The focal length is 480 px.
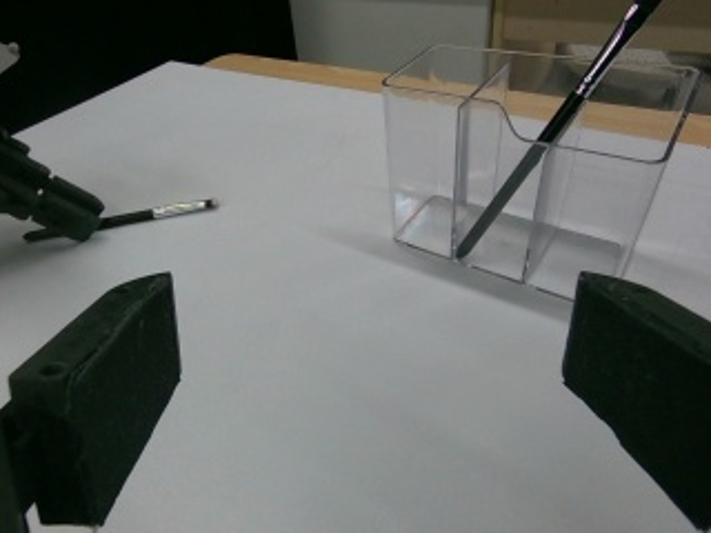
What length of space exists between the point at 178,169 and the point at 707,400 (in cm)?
40.5

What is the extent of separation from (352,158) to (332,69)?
0.267 metres

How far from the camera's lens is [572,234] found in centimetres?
23.1

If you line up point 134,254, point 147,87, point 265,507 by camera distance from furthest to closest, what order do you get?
point 147,87
point 134,254
point 265,507

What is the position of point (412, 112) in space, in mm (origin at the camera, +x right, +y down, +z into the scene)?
(27, -76, 239)

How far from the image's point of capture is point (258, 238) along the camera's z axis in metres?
0.322

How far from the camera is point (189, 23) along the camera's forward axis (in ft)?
4.876

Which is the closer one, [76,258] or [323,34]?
[76,258]

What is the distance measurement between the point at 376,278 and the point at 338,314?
0.034 meters

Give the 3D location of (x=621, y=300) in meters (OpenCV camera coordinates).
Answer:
(0.046, 0.006, 0.087)

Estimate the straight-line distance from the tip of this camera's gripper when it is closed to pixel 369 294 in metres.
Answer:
0.162

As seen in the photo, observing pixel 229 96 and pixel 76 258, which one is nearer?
pixel 76 258

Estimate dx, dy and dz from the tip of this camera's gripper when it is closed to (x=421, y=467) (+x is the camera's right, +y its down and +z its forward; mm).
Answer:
(24, 75, 85)

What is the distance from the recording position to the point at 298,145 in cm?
41.7

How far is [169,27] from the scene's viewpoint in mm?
1441

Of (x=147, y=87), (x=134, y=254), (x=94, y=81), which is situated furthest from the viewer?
(x=94, y=81)

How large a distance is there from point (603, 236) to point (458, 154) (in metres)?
0.075

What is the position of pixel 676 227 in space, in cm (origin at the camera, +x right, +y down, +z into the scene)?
(18.6, -2.3, 29.0)

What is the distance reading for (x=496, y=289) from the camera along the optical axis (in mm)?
268

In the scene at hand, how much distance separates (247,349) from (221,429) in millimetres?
46

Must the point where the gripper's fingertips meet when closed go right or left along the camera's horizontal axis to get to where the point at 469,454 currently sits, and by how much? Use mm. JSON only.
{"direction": "right", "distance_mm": 44}

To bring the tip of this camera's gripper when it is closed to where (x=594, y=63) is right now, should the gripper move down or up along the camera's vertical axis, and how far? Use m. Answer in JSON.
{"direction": "up", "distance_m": 0.102}

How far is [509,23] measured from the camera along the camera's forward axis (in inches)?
53.59

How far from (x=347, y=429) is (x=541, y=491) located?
0.079m

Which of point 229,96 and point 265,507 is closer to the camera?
point 265,507

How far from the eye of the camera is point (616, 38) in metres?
0.223

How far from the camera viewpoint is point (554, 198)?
0.223 m
